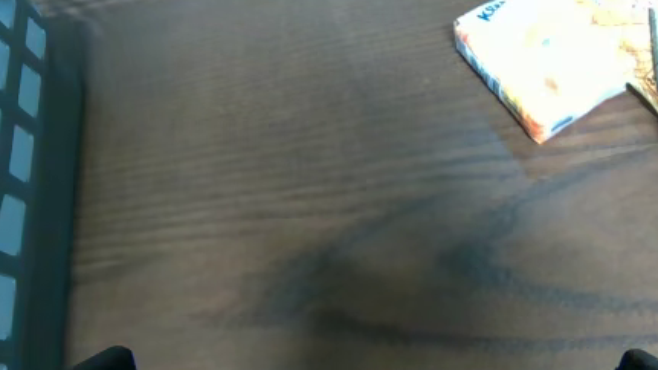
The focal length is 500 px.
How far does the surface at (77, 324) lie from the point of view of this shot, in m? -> 0.258 m
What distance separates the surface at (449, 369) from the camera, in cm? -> 20.7 cm
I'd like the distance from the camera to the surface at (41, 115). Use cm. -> 26.8 cm
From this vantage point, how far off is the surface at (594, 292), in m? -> 0.204 m
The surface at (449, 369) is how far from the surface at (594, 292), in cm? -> 7.1 cm
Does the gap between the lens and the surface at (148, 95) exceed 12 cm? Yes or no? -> Yes
